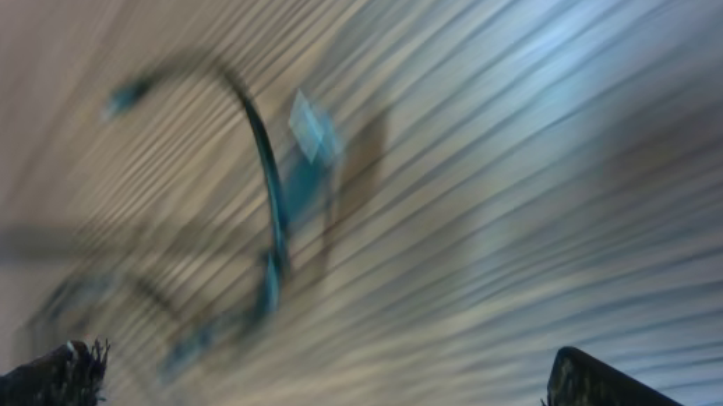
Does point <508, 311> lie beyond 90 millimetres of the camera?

yep

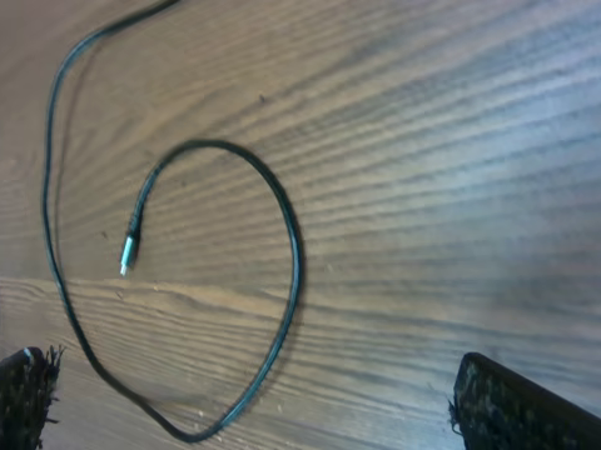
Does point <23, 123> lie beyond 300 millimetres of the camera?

yep

